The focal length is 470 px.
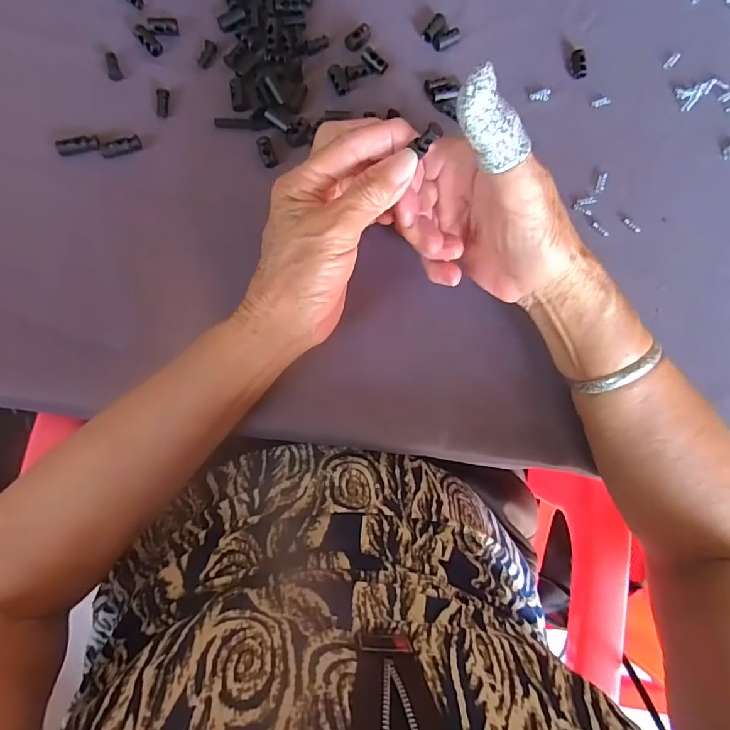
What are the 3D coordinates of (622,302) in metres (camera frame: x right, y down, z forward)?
(0.142, -0.035, 0.260)

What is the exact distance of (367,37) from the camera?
32.4cm

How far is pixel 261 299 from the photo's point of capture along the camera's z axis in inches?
9.66

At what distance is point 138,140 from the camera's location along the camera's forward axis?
0.30m

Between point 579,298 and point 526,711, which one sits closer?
point 526,711

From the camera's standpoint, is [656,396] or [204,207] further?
[204,207]

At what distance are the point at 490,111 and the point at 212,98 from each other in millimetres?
201

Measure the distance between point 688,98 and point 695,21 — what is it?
0.06 meters

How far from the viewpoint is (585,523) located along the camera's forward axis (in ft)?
1.23

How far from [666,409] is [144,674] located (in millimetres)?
297

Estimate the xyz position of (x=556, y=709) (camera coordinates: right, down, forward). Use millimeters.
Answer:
(88, 157, 214)

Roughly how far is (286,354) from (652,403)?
0.696 ft

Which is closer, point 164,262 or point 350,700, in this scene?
point 350,700

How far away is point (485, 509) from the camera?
0.36m

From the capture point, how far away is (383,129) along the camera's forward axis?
236mm

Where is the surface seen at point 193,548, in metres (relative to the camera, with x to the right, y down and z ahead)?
(-0.106, 0.113, 0.290)

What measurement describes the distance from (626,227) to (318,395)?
0.26 meters

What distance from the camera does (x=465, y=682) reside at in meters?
0.21

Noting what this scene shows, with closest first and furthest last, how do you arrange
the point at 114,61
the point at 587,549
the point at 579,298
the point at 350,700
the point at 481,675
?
the point at 350,700 < the point at 481,675 < the point at 579,298 < the point at 114,61 < the point at 587,549

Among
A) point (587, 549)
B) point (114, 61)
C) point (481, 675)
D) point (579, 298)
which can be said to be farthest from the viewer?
point (587, 549)

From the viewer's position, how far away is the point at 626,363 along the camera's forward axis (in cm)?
26.7

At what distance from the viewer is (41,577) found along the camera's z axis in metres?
0.23

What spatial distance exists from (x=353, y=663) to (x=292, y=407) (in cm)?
15.3
